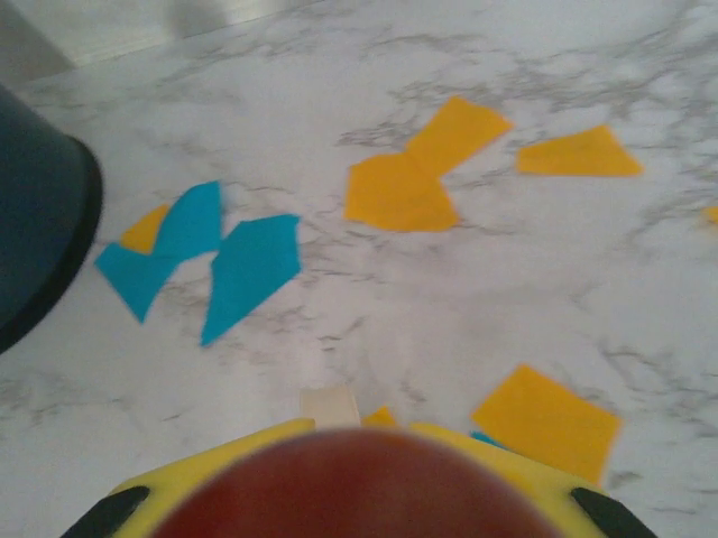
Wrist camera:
depth of the surface at (77, 346)
(in m) 0.307 m
Distance between the surface at (558, 413) and the surface at (77, 346) please
(in m) 0.308 m
Calculate the distance from the surface at (545, 411) to the surface at (152, 42). (in m) 0.473 m
Distance of the surface at (664, 53) from the lens? (in m) 0.280 m
Is the surface at (208, 296) further back in the scene than the surface at (558, 413)? yep
